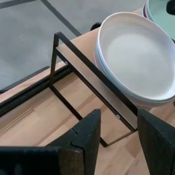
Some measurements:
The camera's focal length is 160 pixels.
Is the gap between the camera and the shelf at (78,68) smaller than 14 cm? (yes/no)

No.

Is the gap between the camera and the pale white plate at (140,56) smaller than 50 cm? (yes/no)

Yes.

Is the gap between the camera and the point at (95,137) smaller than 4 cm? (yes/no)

No.

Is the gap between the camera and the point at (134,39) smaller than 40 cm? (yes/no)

Yes.

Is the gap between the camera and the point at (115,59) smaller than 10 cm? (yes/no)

No.

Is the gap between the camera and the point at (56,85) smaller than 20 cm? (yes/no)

No.

